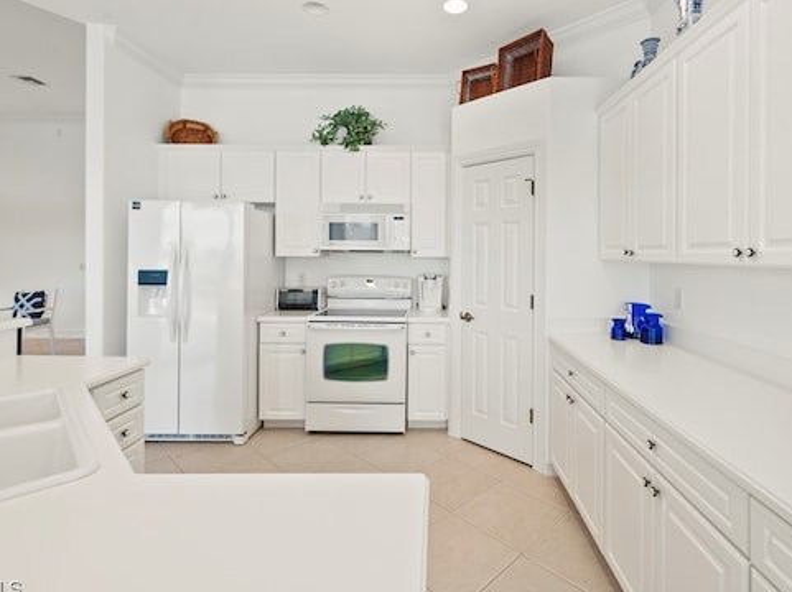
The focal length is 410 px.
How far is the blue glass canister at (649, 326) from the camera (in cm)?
231.6
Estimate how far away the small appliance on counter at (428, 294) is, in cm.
360.0
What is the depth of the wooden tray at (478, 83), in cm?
327.1
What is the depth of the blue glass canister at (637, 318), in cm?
242.8
